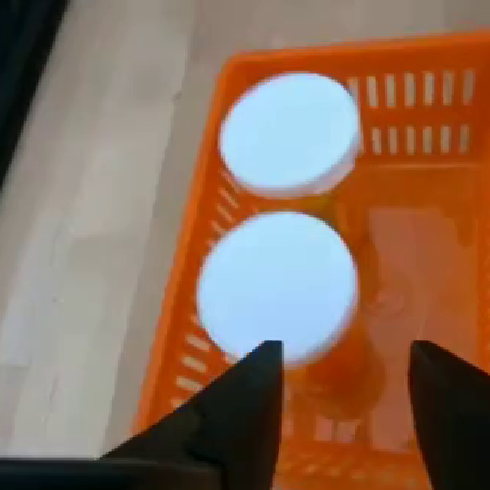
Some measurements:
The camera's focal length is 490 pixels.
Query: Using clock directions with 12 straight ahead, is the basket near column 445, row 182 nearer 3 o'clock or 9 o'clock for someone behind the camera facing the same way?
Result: 3 o'clock
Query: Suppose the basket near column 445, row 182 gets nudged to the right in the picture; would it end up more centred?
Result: No
